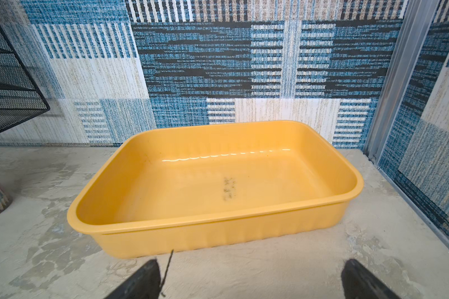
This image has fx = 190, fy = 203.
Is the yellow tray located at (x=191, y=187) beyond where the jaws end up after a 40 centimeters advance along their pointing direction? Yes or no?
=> No
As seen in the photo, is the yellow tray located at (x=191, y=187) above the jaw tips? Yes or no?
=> Yes
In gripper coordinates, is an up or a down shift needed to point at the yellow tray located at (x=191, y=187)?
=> Down
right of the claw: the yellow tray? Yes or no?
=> No
